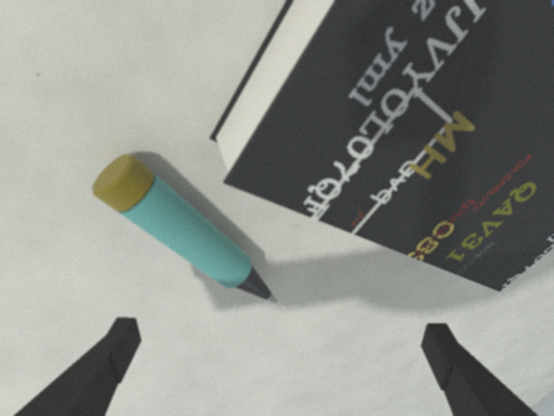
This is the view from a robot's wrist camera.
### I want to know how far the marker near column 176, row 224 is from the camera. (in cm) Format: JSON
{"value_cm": 11.9}

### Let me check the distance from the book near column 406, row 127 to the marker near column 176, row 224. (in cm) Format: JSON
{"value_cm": 8.6}

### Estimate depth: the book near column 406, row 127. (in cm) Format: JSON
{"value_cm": 10.5}

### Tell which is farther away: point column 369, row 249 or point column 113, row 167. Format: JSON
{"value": "point column 369, row 249"}

